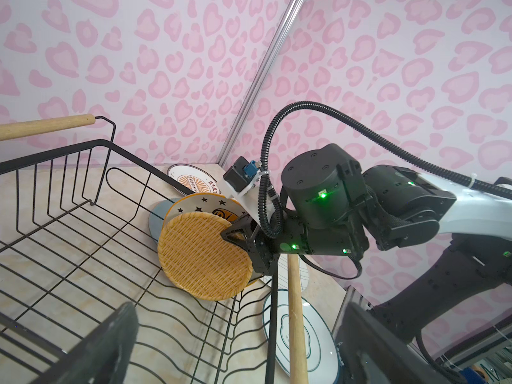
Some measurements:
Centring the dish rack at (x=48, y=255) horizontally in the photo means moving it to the right.
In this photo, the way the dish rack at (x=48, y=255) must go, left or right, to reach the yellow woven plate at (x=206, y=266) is right.
